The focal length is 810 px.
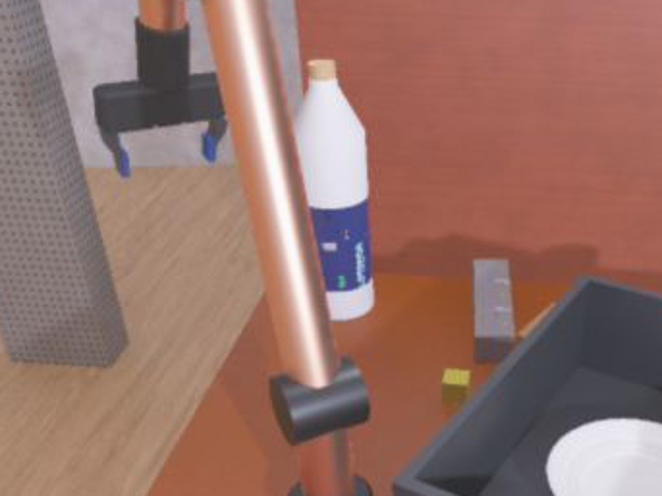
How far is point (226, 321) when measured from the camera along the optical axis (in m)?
2.376

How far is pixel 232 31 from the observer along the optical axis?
1.975 ft

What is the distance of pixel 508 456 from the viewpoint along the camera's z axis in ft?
2.589

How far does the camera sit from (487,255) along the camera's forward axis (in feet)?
4.614

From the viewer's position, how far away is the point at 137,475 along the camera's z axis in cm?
180.7

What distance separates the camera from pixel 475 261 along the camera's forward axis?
110.3 centimetres

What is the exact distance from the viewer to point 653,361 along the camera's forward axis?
33.88 inches

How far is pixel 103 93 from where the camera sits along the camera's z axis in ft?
3.080

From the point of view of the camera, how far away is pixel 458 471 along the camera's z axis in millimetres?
685
